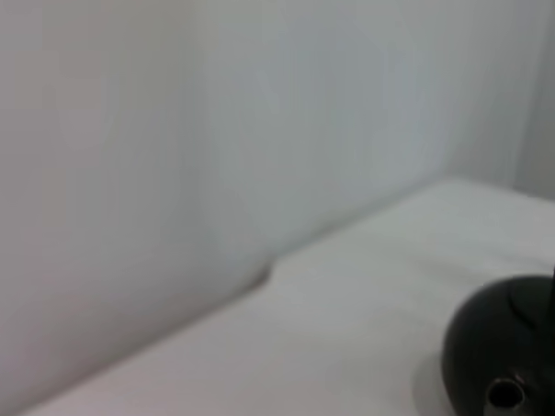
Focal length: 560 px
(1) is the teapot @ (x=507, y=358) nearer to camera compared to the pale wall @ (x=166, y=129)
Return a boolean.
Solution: True
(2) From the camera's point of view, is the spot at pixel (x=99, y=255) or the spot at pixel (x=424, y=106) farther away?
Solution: The spot at pixel (x=424, y=106)
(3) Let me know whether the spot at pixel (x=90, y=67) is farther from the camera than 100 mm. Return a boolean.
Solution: True
